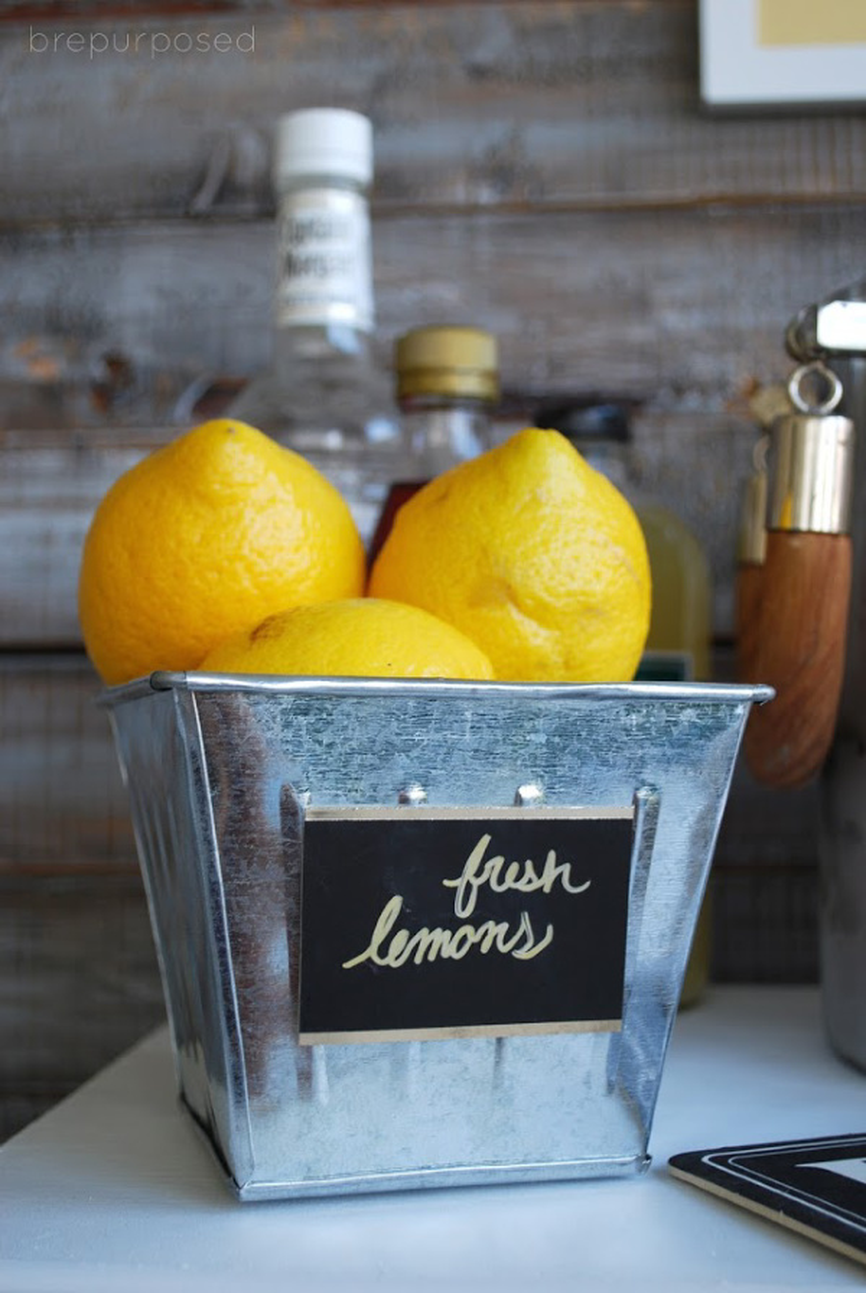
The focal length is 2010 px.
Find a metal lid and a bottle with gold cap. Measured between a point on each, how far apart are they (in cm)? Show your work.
Metal lid: at (448, 362), depth ≈ 58.2 cm
Bottle with gold cap: at (442, 406), depth ≈ 61.9 cm
Gap across the image ≈ 0.8 cm
Depth gap = 61.9 - 58.2 = 3.7 cm
Distance = √(gap across the image² + depth gap²) = √(0.8² + 3.7²) = 3.8 cm
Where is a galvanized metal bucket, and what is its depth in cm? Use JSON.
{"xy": [410, 759], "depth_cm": 45.6}
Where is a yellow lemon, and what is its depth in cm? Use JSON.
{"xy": [352, 644], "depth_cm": 45.9}
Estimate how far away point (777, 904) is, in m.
0.720
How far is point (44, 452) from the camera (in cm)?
74.3
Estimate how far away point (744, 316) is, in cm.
73.3
